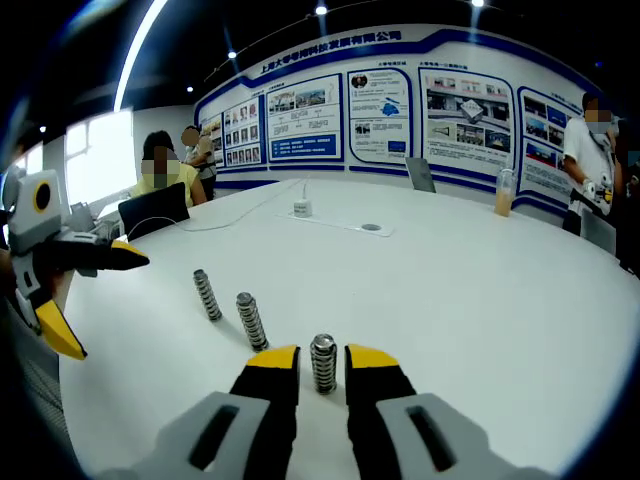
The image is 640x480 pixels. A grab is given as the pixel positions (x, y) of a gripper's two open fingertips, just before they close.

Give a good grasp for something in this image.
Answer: [[295, 369], [352, 367]]

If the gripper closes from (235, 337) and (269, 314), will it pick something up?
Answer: Yes

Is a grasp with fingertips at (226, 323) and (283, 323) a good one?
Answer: Yes

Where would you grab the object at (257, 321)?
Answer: [[245, 340], [259, 311]]

